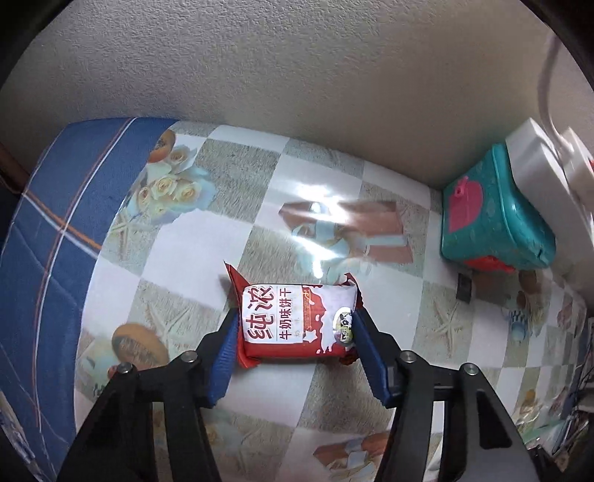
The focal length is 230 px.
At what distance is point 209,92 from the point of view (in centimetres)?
14.0

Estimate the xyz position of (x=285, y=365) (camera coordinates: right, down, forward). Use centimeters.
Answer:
(-0.6, 6.7, 12.7)

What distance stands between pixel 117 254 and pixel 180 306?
0.069 m

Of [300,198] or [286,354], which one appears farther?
[300,198]

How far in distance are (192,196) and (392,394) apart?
166 mm

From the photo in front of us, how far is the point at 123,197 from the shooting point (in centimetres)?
14.6

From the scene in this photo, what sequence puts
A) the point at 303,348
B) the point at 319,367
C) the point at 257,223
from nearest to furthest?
the point at 303,348
the point at 319,367
the point at 257,223

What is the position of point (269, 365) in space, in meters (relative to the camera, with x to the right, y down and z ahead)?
(-0.016, 0.067, 0.126)

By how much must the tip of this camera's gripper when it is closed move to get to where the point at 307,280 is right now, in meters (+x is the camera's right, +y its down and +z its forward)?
(0.008, -0.019, 0.013)

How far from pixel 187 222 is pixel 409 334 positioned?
174 millimetres

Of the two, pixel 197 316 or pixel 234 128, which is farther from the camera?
pixel 234 128

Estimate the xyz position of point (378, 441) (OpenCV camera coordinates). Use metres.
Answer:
(0.059, 0.134, 0.114)

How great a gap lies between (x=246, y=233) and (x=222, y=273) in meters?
0.031

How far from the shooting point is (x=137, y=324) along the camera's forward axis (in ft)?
0.402

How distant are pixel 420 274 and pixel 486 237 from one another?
0.060m

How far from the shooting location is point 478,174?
0.380 feet

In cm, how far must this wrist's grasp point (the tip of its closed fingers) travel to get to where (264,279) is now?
2.9

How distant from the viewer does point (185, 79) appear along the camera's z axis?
0.422 ft

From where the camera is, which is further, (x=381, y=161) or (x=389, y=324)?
(x=381, y=161)

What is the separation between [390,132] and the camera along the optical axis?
14.0cm

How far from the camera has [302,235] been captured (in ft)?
0.498

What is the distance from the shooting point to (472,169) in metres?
0.126

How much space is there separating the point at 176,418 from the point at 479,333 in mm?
219

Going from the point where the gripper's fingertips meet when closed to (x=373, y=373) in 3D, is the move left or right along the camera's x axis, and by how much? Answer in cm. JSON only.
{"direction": "right", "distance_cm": 3.1}

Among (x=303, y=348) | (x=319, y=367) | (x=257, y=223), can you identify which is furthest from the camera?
(x=257, y=223)

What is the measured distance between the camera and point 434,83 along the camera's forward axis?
89mm

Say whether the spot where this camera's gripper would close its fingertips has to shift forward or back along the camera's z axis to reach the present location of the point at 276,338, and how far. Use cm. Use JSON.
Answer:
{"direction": "back", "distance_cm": 2.3}
